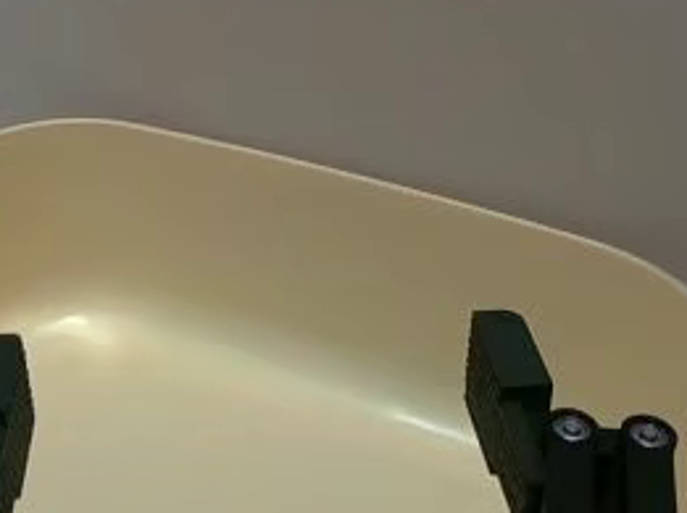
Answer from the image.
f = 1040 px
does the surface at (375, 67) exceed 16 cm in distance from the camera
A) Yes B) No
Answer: A
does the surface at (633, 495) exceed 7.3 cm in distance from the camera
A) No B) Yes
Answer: B
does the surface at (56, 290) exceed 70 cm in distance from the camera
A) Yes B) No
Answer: B
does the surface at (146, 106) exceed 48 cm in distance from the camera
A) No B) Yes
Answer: A
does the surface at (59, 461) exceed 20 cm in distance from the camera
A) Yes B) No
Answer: A
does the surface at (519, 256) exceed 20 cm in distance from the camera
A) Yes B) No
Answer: A
